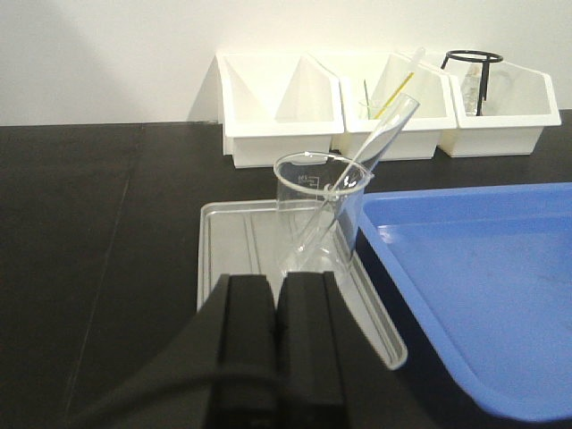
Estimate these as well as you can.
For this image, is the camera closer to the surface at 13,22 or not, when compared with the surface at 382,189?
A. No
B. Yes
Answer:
A
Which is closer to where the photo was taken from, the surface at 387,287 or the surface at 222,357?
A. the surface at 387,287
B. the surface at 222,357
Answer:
B
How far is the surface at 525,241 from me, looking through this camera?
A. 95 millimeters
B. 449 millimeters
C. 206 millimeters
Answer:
B
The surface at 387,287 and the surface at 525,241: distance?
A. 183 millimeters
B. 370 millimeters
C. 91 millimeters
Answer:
A
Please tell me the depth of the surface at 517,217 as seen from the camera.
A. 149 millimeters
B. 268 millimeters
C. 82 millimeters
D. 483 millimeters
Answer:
D
